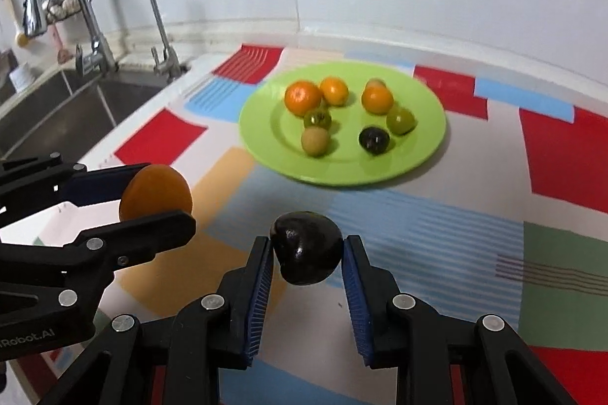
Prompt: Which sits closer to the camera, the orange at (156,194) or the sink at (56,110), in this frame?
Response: orange

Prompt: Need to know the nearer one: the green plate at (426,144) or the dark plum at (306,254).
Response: dark plum

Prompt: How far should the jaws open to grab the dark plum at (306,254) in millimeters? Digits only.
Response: 26

